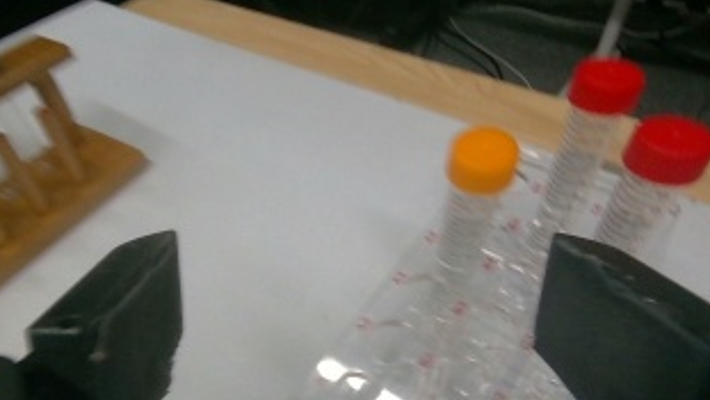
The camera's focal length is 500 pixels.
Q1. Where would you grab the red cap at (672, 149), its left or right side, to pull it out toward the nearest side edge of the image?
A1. right

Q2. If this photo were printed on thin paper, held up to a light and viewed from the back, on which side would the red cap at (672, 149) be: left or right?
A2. left

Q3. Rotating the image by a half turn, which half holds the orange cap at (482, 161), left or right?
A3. left

